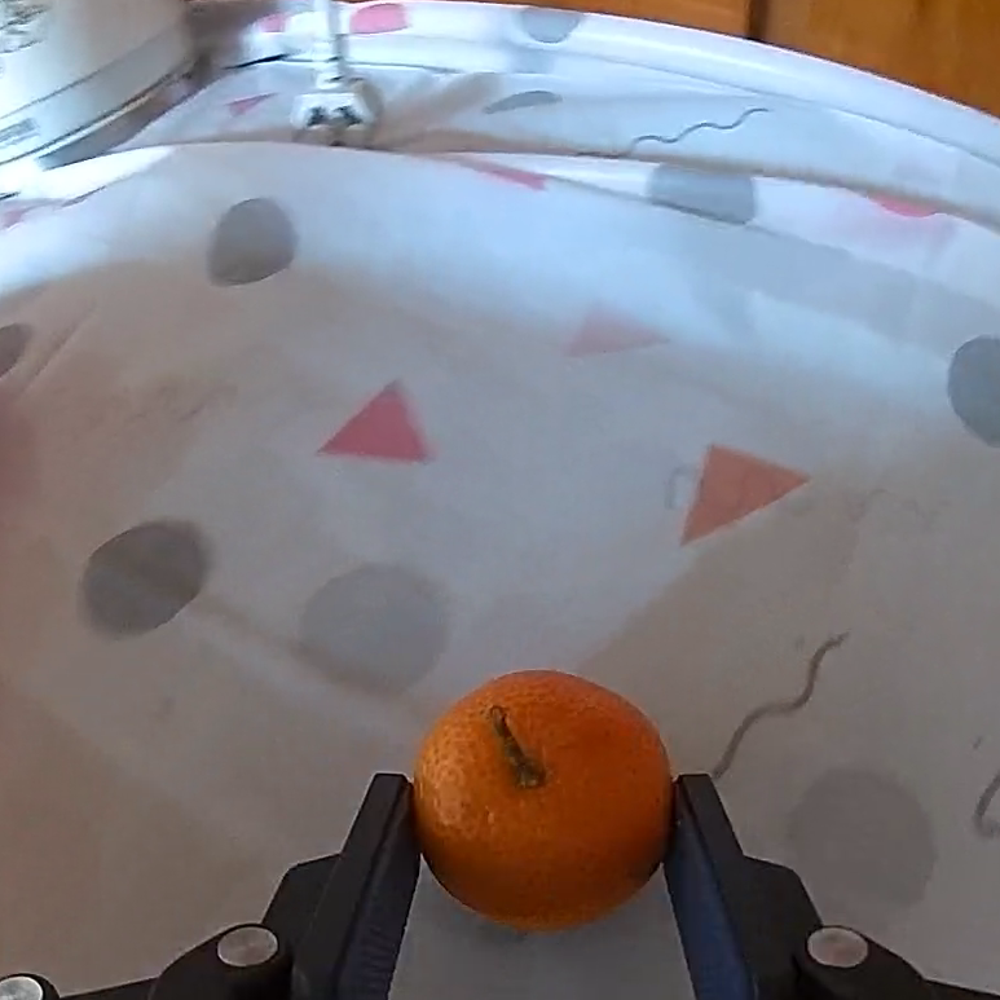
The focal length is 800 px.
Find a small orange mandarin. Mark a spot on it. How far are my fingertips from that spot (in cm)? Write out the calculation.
Where the fingertips would meet: at (544, 800), depth ~ 12.9 cm
Small orange mandarin: at (545, 775), depth ~ 10.6 cm
Ahead = object depth - fingertip depth = 10.6 - 12.9 = -2.3 cm
Right of the fingertips ~ 0.0 cm
Down from the fingertips ~ -1.0 cm
Distance = sqrt(ahead**2 + right**2 + down**2) = sqrt((-2.3)**2 + 0.0**2 + (-1.0)**2) = 2.5 cm
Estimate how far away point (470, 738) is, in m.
0.110
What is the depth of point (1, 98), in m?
0.263
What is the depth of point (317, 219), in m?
0.215
